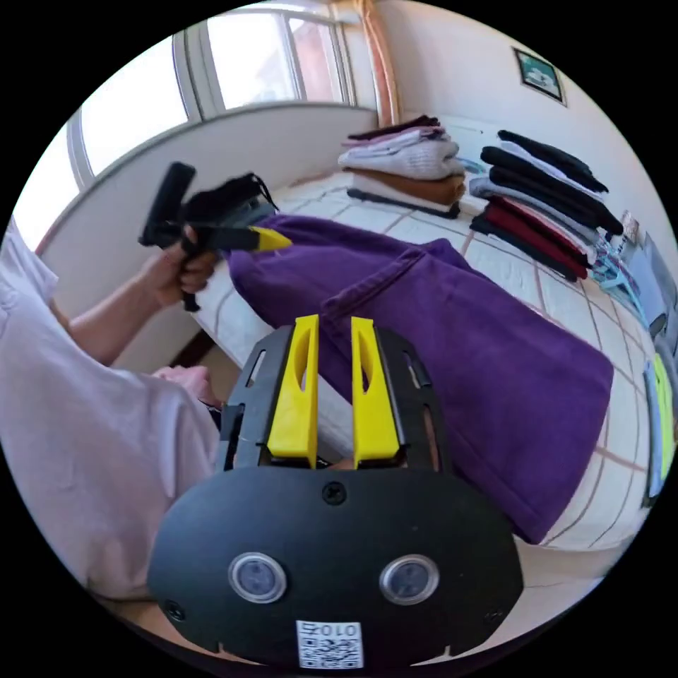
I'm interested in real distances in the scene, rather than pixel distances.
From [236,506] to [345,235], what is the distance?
1.295 ft

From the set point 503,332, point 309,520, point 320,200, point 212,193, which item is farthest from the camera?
point 320,200

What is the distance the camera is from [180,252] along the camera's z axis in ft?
0.550

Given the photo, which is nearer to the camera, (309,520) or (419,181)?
(309,520)

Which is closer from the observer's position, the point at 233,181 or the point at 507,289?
the point at 507,289

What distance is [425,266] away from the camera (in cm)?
26.3

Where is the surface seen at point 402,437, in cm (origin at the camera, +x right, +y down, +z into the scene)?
(2.2, 3.1, 6.4)

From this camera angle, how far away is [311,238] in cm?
35.3

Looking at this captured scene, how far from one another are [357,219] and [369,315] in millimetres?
377

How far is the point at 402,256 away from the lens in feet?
0.904

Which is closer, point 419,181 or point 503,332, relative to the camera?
point 503,332

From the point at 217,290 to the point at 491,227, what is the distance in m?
0.684

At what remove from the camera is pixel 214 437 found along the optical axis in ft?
0.739

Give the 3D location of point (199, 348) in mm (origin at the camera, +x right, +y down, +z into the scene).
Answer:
(-864, 6, 1047)

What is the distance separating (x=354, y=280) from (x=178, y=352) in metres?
1.182

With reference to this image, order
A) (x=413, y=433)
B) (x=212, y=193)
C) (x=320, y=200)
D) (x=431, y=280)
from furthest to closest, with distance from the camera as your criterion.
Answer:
(x=320, y=200) → (x=212, y=193) → (x=431, y=280) → (x=413, y=433)

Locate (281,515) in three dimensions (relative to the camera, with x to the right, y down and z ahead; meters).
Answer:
(-0.015, 0.044, 0.040)

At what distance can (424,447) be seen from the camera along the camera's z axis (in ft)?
0.198

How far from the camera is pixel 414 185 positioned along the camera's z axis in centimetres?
41.1

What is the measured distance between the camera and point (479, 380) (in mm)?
183

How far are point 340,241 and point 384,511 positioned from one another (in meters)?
0.386

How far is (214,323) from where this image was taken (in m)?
0.384

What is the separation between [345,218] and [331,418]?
1.635 feet
